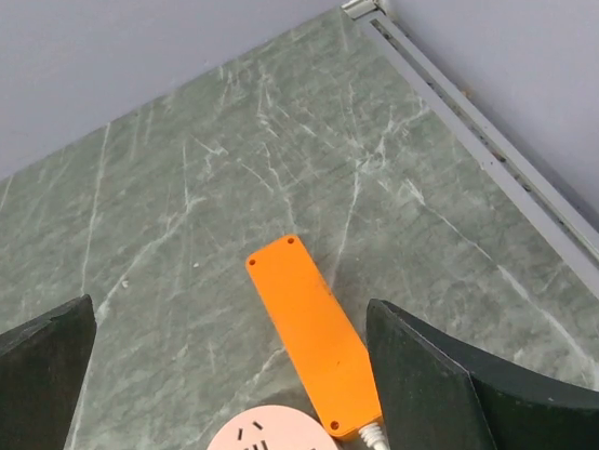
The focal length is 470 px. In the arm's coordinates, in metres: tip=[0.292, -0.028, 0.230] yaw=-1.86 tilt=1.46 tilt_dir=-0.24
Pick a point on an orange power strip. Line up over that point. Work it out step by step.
Orange power strip: at (324, 345)
Where the gripper would land: (344, 434)
Offset right in the picture ≈ -0.007 m
Offset up in the picture ≈ 0.059 m
Picture right, in the arm's axes = (cos(yaw), sin(yaw)) = (cos(-1.86), sin(-1.86)) = (-0.285, -0.958)
Picture up, in the arm's axes = (-sin(yaw), cos(yaw)) = (0.958, -0.285)
Move = offset right · picture right + offset up · picture up = -0.007 · (-0.285, -0.958) + 0.059 · (0.958, -0.285) = (0.059, -0.010) m
Goal = tip + move = (0.292, -0.028) + (0.059, -0.010) = (0.351, -0.038) m
Length of the move = √(0.059² + (-0.010)²) = 0.060 m
Lined up before the move (within 0.02 m)? 0.060 ≥ 0.02, so no
